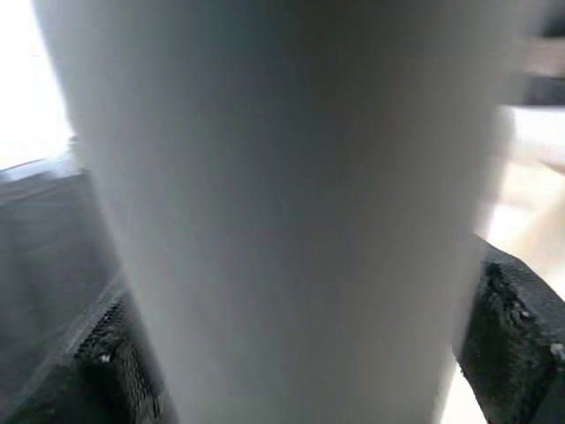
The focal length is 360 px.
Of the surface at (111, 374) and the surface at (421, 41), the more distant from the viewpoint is the surface at (111, 374).
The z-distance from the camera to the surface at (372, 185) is 4.3 cm.
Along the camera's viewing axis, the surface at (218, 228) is 4.7 cm out.
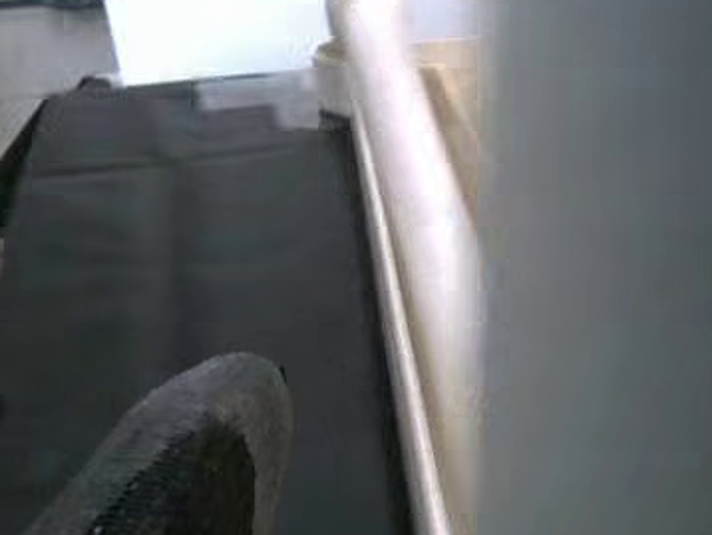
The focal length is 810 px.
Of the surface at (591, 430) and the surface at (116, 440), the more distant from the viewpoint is the surface at (116, 440).
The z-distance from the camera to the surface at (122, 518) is 6.7 cm.
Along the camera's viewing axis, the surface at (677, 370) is 4.8 cm out.
